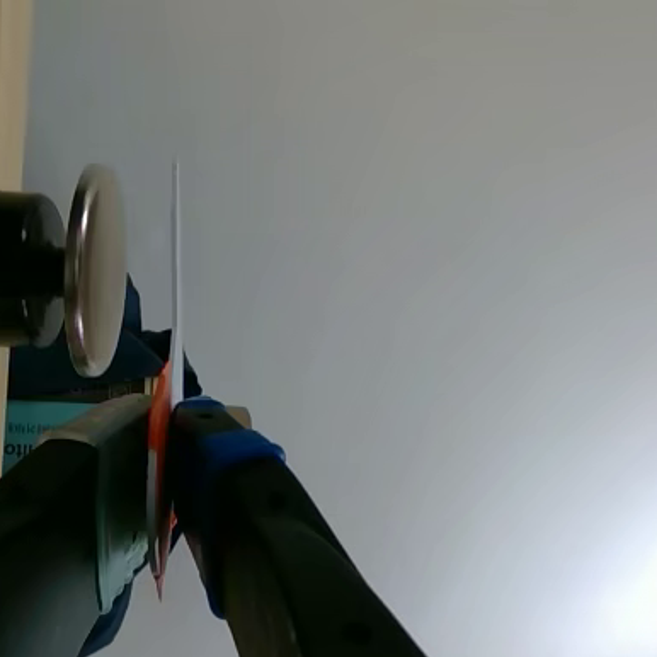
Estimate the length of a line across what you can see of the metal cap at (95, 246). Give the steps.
Physical span ≈ 4.7 cm
Opposite edges: (91, 375), (99, 166)
Span in the image = √((99 − 91)² + (375 − 166)²) = 209 px
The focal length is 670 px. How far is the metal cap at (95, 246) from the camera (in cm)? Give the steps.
Distance = focal length × physical span / span in the image = 670 × 4.7 / 209 = 15.1 cm
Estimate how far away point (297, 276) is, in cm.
109.9
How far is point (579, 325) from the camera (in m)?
1.14
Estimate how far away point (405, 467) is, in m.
1.35
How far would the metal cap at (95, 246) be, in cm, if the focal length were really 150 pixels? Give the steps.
Distance = focal length × physical span / span in the image = 150 × 4.7 / 209 = 3.4 cm
